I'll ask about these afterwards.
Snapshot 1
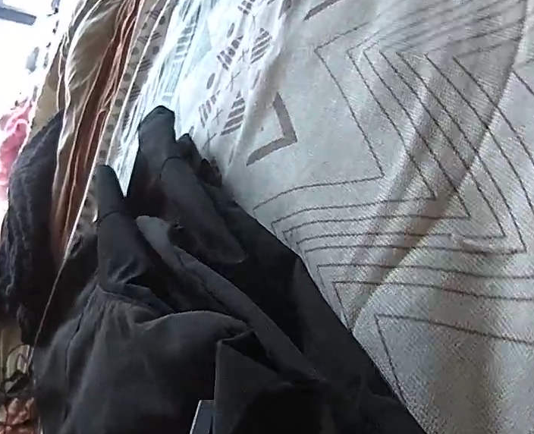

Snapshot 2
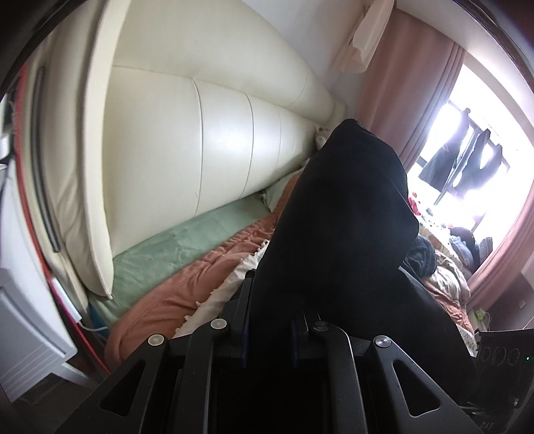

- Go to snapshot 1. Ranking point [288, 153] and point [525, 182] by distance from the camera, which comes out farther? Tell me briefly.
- Out of point [288, 153] and point [525, 182], the one further from the camera is point [288, 153].
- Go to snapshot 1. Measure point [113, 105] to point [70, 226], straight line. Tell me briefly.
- The straight-line distance between point [113, 105] and point [70, 226] is 28.5 centimeters.
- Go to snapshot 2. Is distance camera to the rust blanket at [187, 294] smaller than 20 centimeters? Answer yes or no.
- No.
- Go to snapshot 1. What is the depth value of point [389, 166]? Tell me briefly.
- In camera coordinates, point [389, 166] has a depth of 16.3 centimeters.
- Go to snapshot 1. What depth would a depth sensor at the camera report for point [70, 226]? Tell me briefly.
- Looking through the camera, point [70, 226] is about 86.9 centimeters away.
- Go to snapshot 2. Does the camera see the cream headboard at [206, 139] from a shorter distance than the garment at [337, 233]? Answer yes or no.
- No.
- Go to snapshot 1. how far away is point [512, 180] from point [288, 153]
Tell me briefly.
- A straight line from point [288, 153] to point [512, 180] would be 12.1 centimeters long.
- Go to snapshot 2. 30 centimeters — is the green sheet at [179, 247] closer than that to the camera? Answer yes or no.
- No.
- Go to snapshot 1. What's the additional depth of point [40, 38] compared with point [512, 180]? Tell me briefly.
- Behind point [512, 180], at a greater camera distance, sits point [40, 38], by 169.2 centimeters.
